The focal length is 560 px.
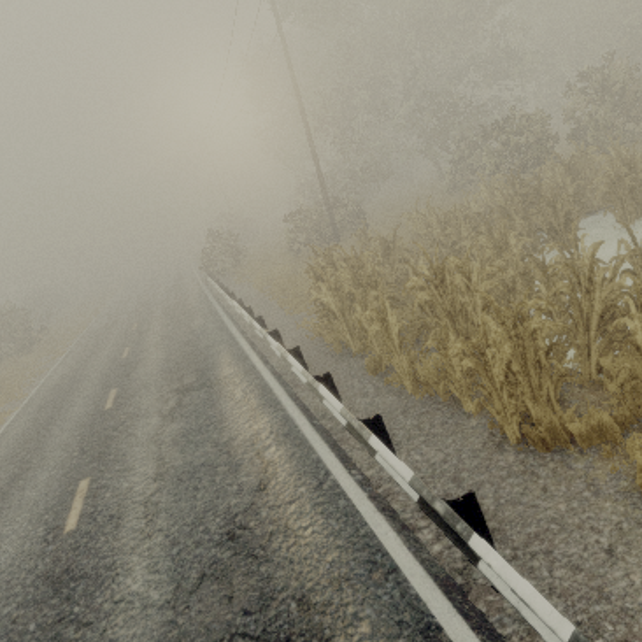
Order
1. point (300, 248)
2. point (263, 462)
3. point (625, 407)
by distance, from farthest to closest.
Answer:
point (300, 248) → point (263, 462) → point (625, 407)

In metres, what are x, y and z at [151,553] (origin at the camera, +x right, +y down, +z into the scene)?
(-2.00, 2.70, 6.93)

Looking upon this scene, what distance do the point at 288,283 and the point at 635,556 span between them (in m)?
15.4

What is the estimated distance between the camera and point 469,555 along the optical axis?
167 inches

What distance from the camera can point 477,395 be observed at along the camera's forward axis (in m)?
7.96

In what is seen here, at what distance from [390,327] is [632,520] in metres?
4.28

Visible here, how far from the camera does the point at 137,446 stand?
10.6m

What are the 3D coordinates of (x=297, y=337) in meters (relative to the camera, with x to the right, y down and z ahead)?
(-0.61, 0.36, 14.42)

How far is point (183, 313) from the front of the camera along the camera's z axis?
2427 cm

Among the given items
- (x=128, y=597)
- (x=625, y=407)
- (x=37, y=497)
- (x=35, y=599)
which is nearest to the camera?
(x=625, y=407)

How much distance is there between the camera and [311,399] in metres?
10.1

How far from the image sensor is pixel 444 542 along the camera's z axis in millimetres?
5513

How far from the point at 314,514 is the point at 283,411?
11.0 feet

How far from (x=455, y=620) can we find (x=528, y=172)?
19.4 metres

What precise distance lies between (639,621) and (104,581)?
17.9 ft

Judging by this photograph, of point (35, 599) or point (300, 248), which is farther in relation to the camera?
point (300, 248)

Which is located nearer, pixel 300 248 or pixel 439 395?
pixel 439 395

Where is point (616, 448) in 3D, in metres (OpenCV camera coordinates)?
(2.99, 1.26, 5.84)

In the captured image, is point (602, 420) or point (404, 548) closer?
point (404, 548)

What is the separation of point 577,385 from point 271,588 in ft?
14.6

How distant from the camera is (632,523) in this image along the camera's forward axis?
4.90 metres

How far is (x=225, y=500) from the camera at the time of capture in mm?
7489

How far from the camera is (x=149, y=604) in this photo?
19.8 feet
